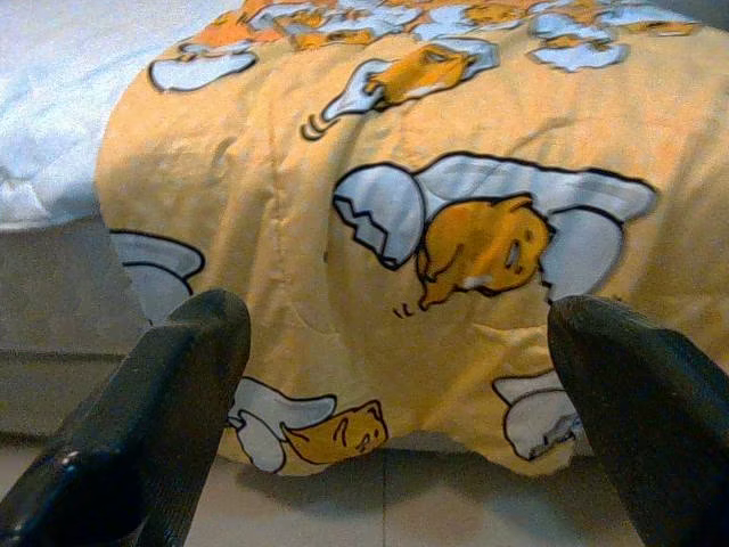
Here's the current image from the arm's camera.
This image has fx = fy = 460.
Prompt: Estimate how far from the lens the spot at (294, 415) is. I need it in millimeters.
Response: 566 mm.

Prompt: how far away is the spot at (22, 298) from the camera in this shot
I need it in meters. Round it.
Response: 0.57 m.

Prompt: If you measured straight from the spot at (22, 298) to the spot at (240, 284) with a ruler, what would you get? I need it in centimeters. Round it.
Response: 31 cm.

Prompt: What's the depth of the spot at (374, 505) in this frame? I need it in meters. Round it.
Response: 0.71 m.

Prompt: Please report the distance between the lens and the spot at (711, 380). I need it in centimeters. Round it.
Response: 7 cm.

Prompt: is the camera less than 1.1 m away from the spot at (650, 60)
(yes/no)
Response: Yes.

